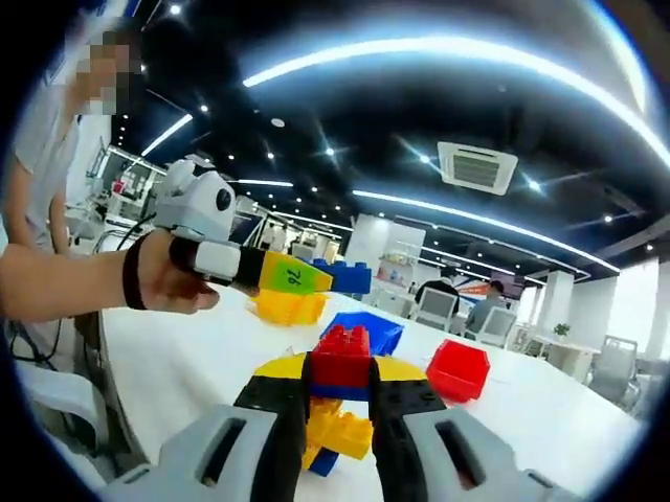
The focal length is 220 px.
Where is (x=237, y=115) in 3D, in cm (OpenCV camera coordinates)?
(-170.1, -228.4, 284.9)

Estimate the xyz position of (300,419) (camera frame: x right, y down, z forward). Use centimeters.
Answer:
(-1.4, 6.0, 6.2)

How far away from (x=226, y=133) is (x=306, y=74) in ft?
7.95

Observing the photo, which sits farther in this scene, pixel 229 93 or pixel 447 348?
pixel 229 93

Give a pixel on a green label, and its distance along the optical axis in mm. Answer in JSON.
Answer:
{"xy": [289, 276], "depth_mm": 143}

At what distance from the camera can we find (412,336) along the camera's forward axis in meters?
0.74

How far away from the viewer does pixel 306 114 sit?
2601 mm

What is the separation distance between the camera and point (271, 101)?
2.45 m

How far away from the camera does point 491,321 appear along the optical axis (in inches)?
74.99

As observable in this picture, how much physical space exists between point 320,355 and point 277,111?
11.208 feet

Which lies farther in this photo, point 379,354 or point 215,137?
point 215,137

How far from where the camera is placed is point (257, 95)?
2331 millimetres

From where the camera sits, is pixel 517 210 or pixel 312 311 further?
pixel 517 210

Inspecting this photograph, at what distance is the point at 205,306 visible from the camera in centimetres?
18.3

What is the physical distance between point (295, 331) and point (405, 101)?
2434 mm

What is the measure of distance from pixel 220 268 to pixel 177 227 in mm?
67

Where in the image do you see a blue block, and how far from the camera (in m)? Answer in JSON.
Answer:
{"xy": [344, 278], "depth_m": 0.158}

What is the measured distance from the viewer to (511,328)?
187.7 centimetres

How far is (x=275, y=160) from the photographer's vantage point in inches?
164.94

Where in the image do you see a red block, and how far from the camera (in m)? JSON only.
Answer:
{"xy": [340, 361], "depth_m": 0.110}
